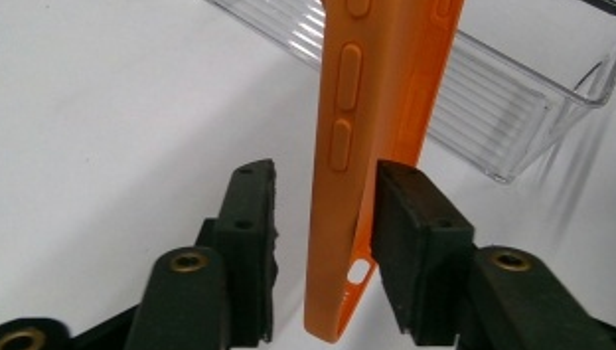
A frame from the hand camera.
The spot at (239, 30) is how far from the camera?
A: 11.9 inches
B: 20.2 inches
A
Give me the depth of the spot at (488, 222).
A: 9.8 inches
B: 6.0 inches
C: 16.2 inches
A
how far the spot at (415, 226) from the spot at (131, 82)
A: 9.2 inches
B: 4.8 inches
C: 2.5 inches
A
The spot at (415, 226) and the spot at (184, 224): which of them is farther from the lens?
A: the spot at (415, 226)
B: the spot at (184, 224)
B
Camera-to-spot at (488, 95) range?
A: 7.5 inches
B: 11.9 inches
B
